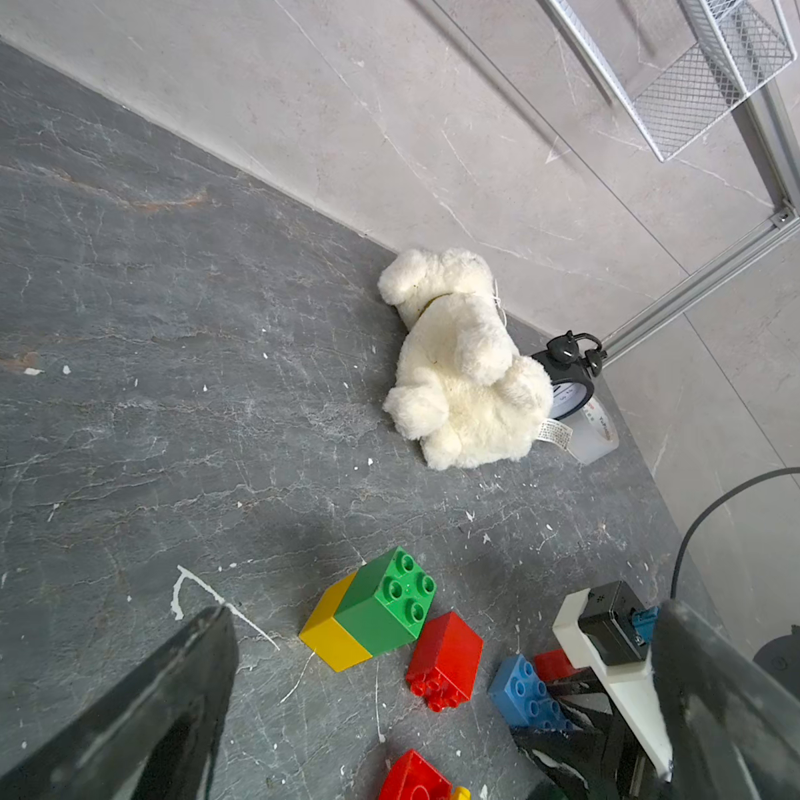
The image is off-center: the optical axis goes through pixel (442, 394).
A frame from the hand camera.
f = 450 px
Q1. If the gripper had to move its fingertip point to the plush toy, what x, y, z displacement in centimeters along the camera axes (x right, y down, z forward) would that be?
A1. (2.3, -3.4, 31.3)

